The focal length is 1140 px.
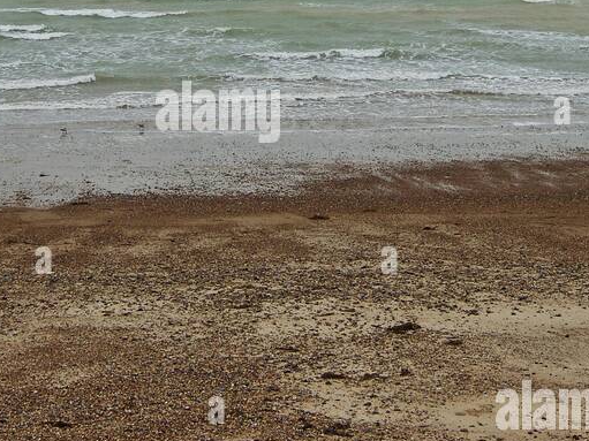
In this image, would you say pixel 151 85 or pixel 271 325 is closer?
pixel 271 325

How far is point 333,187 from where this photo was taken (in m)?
17.6

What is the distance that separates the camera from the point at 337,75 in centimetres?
3434

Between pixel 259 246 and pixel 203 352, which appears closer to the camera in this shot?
pixel 203 352

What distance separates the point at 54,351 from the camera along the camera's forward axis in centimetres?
969

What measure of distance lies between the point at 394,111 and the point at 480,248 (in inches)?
519

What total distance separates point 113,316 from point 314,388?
2623mm

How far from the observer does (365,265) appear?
42.2 ft

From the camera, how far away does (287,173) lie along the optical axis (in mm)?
18706

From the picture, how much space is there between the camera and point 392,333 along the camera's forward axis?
1038 centimetres

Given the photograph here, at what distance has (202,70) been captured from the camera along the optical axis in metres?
35.1

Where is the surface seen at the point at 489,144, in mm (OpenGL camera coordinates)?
(3671, 1448, -21892)

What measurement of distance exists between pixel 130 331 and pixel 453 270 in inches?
159

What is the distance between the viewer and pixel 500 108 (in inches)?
1065

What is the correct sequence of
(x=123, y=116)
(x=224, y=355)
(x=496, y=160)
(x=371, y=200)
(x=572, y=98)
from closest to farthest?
(x=224, y=355)
(x=371, y=200)
(x=496, y=160)
(x=123, y=116)
(x=572, y=98)

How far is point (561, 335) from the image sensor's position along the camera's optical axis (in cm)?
1050

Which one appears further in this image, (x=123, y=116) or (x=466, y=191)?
(x=123, y=116)

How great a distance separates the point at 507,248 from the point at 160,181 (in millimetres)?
6220

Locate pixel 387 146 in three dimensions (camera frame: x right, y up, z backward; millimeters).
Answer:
(1741, 1390, -21577)

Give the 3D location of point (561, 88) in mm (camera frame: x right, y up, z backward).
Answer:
(7199, 3594, -31309)

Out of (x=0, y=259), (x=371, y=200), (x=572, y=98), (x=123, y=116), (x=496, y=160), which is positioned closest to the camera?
(x=0, y=259)

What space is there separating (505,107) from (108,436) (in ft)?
68.1

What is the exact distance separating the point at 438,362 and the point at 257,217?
602 cm
